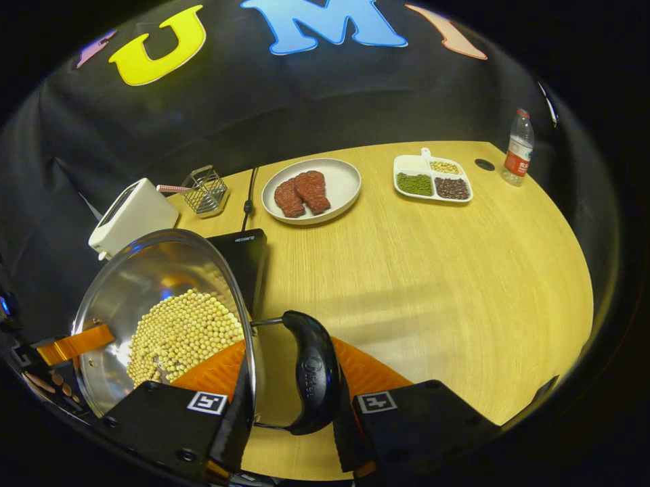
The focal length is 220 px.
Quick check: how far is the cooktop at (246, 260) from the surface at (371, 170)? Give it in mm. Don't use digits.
three hundred fifty-one millimetres

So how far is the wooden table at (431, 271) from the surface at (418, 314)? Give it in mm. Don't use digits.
seventy-five millimetres

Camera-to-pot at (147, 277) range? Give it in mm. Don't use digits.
one hundred eighty-two millimetres

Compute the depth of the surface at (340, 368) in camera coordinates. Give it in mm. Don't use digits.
ninety-one millimetres

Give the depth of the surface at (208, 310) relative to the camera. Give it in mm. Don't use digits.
one hundred seventy-seven millimetres

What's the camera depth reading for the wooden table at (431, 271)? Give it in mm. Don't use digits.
two hundred eighty-six millimetres

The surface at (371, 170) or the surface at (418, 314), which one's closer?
the surface at (418, 314)

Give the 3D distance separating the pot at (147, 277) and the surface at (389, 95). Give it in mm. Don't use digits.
six hundred fifty-seven millimetres

